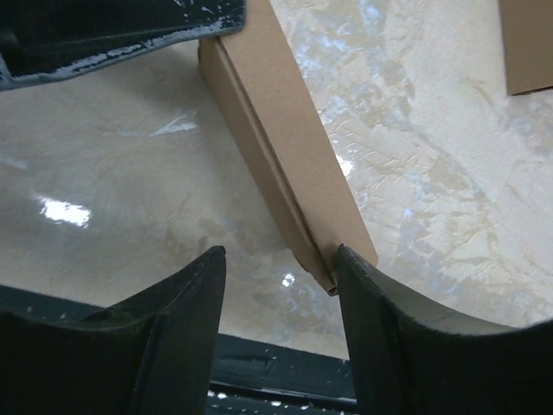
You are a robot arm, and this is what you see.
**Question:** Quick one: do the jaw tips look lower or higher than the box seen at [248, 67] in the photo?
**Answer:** lower

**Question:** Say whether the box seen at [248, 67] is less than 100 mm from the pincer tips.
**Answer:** yes

